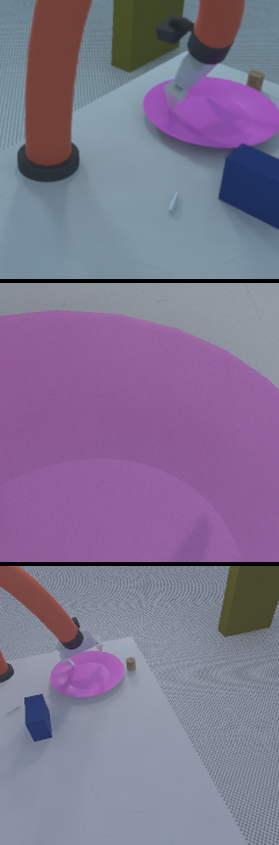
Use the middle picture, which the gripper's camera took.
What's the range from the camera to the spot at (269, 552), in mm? 139 mm
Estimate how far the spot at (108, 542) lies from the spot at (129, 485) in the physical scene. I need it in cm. 2.4 cm
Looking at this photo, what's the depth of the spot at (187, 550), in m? 0.134 m
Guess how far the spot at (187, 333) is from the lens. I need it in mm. 117 mm
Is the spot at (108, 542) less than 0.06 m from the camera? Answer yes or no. no
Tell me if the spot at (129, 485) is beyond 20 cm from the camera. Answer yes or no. no
